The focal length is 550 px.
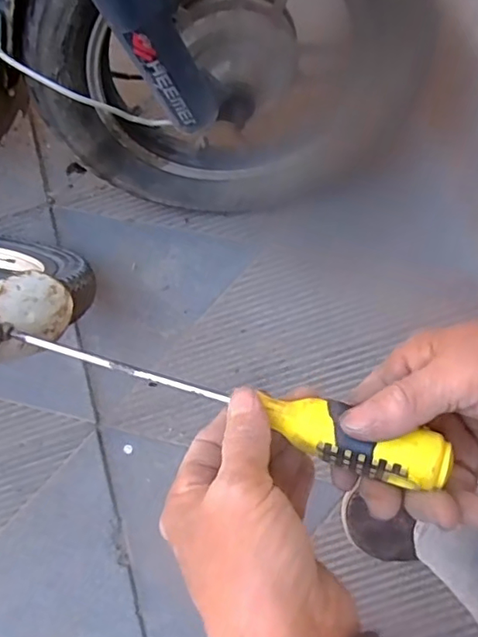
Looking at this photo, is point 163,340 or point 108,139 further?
point 163,340

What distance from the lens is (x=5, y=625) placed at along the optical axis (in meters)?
0.56

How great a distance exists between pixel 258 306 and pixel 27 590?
1.278ft

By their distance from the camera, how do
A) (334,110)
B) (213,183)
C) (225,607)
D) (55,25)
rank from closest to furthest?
(225,607) → (55,25) → (334,110) → (213,183)

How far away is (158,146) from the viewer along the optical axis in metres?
0.60

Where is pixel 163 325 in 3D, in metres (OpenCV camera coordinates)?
(-0.089, 0.008, 0.648)

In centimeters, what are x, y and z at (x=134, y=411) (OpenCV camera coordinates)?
(-11.8, 10.5, 62.5)

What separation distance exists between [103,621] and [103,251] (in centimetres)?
40.6

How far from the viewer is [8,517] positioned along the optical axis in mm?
589

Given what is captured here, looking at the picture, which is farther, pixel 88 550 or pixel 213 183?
pixel 213 183

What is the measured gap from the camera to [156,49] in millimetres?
404

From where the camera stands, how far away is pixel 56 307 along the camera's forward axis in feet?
1.23

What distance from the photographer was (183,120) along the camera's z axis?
1.538 feet

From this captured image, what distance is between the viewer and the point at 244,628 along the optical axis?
0.633ft

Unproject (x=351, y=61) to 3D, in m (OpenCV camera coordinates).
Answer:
(0.105, -0.240, 0.519)

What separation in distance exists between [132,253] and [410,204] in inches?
13.19

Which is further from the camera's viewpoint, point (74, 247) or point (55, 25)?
point (74, 247)

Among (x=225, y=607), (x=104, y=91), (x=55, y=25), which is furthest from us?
(x=104, y=91)

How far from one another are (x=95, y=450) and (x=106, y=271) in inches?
8.30

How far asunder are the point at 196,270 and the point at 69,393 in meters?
0.20

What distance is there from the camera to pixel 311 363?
2.055ft

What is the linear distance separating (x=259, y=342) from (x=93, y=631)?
1.130 feet

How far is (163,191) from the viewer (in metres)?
0.62
